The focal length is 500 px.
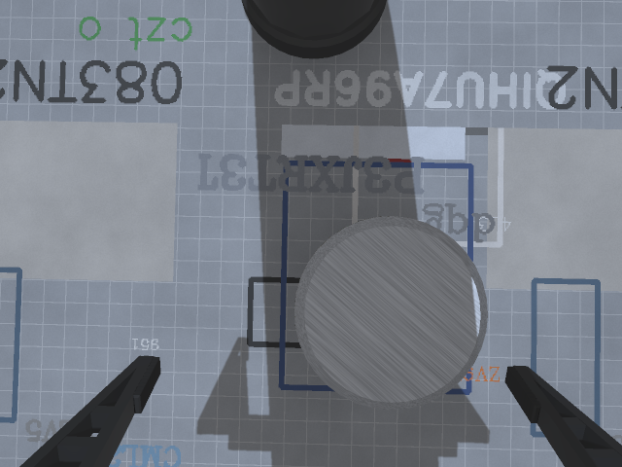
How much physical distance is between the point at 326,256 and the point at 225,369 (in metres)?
0.143

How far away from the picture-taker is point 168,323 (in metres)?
0.299

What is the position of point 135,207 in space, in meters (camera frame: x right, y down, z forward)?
(-0.106, -0.016, 0.301)

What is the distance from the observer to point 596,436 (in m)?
0.111

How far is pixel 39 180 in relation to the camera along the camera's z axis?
0.303 m

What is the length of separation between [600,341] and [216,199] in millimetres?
242

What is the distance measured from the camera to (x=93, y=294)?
0.300m

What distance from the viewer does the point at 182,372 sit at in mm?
298

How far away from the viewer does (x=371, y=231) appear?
18.8 cm

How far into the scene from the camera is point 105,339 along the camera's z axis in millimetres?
299

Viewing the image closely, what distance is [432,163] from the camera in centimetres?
29.8

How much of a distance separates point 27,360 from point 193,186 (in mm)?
145

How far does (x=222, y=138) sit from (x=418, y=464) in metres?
0.226

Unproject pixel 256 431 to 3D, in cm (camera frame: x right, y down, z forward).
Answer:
(-3.3, 11.7, 29.6)
